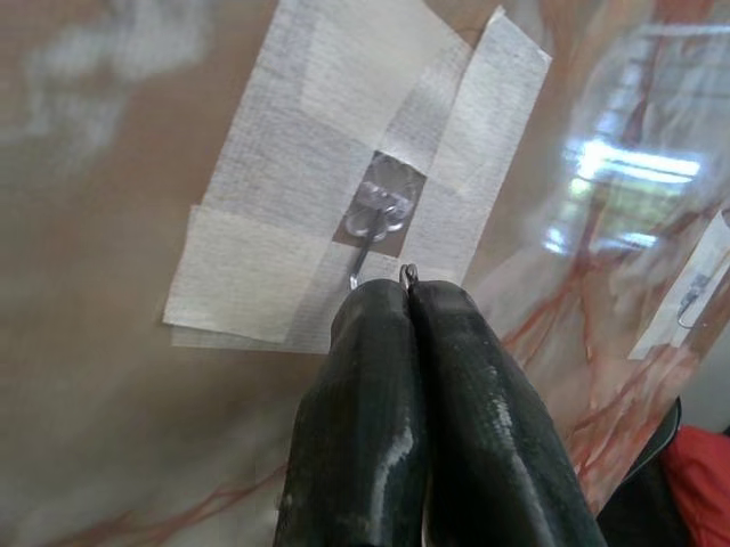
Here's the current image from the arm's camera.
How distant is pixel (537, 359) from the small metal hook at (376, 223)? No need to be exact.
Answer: Approximately 14cm.
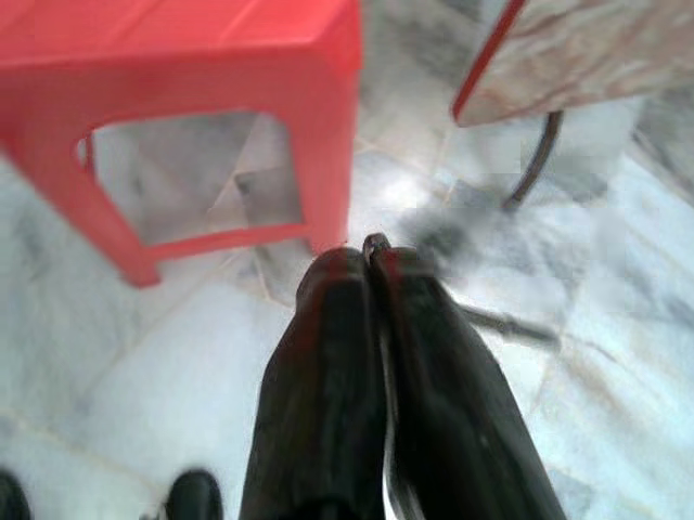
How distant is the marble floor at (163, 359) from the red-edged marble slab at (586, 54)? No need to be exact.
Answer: Approximately 63cm.
